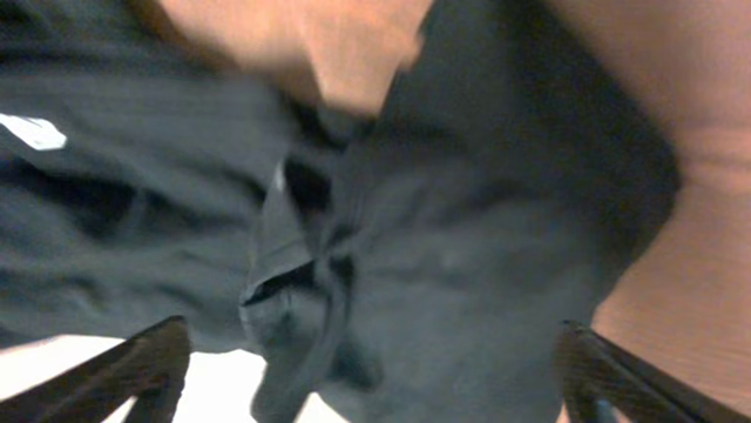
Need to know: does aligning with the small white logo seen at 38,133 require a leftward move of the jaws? yes
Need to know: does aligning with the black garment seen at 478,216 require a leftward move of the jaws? no
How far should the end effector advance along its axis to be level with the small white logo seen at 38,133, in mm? approx. 116mm
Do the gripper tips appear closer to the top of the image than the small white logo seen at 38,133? no
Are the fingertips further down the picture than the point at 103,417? no
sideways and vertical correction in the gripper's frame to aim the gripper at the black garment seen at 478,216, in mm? 61mm to the right, 24mm down
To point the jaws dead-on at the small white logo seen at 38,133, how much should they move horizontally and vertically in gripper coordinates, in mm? 169mm to the left, 27mm up
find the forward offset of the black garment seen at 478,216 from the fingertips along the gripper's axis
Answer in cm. approx. 12.8cm
